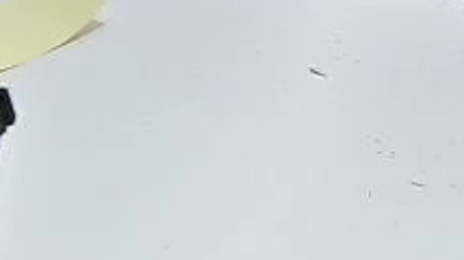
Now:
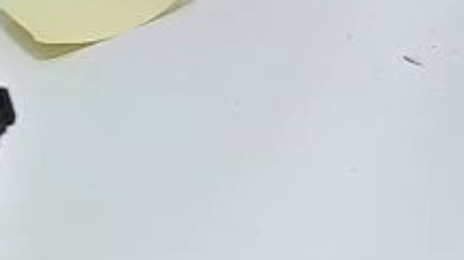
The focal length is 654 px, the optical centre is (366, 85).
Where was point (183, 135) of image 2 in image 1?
[98, 157]
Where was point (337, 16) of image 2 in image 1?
[250, 33]
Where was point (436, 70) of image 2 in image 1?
[346, 80]
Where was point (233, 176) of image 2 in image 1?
[148, 193]
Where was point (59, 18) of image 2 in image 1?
out of view
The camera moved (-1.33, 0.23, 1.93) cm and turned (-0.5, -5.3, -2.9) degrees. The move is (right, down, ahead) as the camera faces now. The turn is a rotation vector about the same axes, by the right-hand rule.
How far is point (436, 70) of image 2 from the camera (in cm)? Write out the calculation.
In image 1: (346, 80)
Lens distortion: small
With the camera's turn undone = (346, 80) rotated by (0.5, 5.3, 2.9) degrees = (407, 75)
Shift in x = 407 - 436 = -29 px
Pixels from centre = 407 - 366 = 41 px
Depth = (focal length * move right - pixels from centre * move ahead) / shift = (654 * (-1.33) - 41 * 1.93) / (-29) = (-869.82 - 79.13) / (-29) = -948.95 / (-29) = 32.7 cm
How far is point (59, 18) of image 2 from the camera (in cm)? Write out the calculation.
In image 1: out of view, so can't triangulate
Depth by eye: about 32.2 cm
